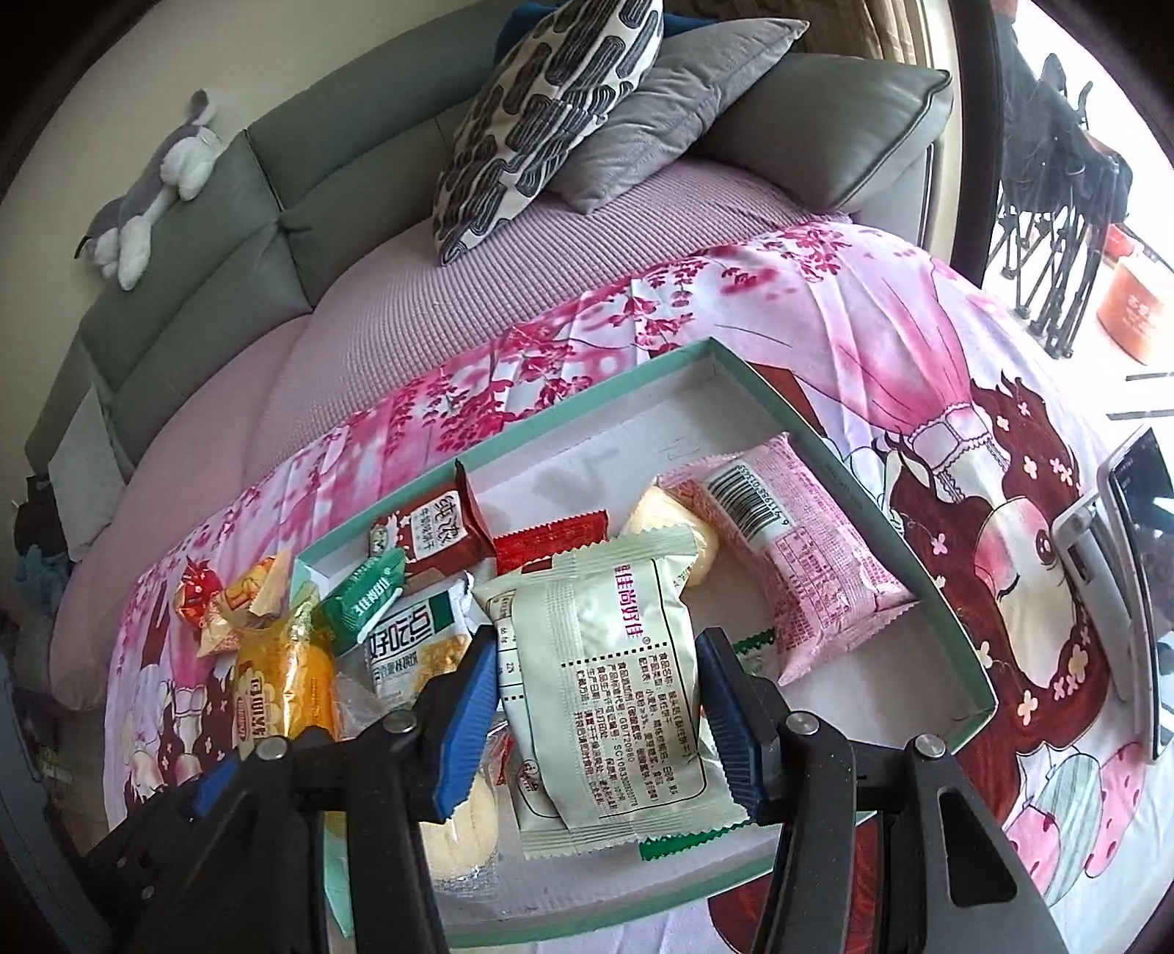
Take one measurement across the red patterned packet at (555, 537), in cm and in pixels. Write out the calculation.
Actual size ≈ 5.7 cm
Opposite edges: (497, 557), (607, 520)
Apparent size = √((607 − 497)² + (557 − 520)²) = 116 px
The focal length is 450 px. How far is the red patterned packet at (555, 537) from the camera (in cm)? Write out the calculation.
Depth = focal length × actual size / apparent size = 450 × 5.7 / 116 = 22.1 cm
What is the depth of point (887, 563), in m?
0.15
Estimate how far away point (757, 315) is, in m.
0.28
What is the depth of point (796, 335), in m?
0.26
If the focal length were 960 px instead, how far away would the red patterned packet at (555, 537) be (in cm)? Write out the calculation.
Depth = focal length × actual size / apparent size = 960 × 5.7 / 116 = 47.2 cm
